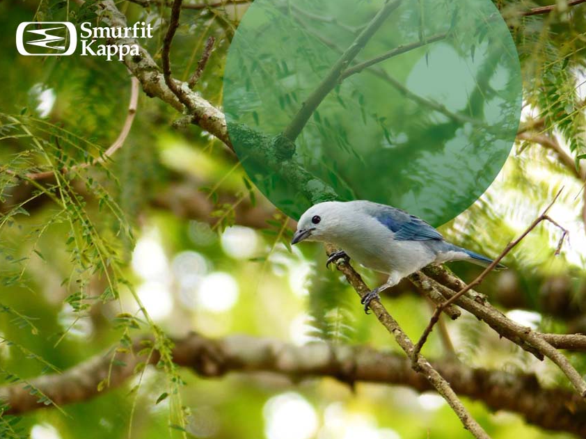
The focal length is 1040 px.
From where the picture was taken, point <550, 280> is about 1.218 m away.
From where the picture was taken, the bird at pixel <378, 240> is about 0.882 m away.
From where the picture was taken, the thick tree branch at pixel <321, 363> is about 1.229 m away.
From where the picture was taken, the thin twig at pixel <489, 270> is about 0.667 m away.
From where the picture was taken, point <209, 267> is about 1.547 m away.
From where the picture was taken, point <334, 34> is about 0.741 m away.
